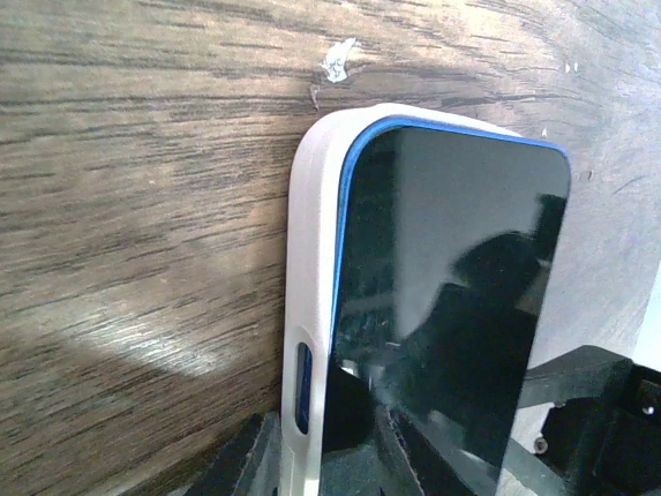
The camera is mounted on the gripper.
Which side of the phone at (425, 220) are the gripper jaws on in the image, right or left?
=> Left
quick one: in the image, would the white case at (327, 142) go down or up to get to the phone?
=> Down
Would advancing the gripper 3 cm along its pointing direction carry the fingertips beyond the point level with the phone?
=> Yep
